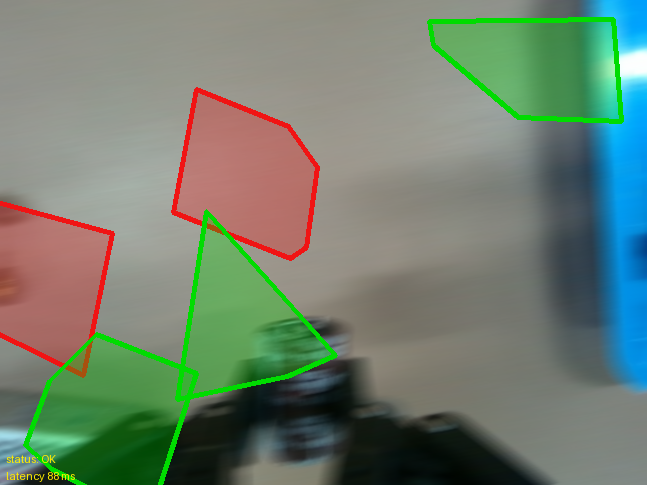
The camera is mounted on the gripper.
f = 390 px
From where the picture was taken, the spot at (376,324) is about 26.0cm away.
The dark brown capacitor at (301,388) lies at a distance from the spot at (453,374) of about 16.8cm.
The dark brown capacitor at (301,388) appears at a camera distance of 13.2cm.
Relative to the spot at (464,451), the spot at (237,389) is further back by 3.7cm.
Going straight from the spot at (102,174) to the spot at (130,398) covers 15.2cm.
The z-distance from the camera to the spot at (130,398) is 26.8cm.
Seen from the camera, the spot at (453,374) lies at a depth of 26.6cm.
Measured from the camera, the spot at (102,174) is 24.4cm away.
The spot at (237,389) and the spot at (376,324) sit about 14.0cm from each other.
